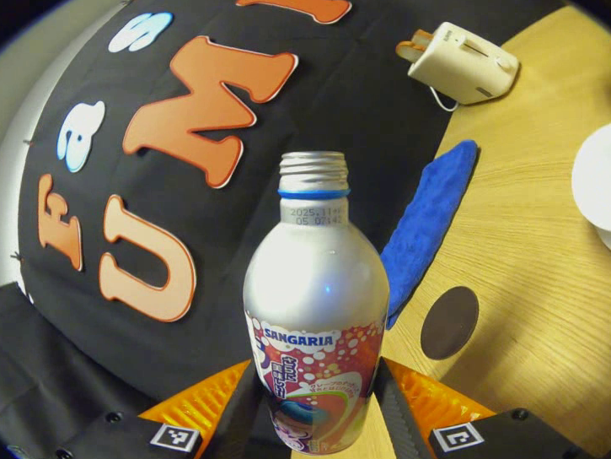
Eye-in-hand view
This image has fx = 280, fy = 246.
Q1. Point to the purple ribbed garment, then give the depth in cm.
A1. I don't see the purple ribbed garment anywhere in the frame.

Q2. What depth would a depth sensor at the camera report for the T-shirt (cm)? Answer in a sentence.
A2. No T-shirt in view, so I can't say.

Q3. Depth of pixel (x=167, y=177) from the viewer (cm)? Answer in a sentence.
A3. It's roughly 54.9 cm from the lens.

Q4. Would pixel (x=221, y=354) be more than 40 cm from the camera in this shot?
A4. yes

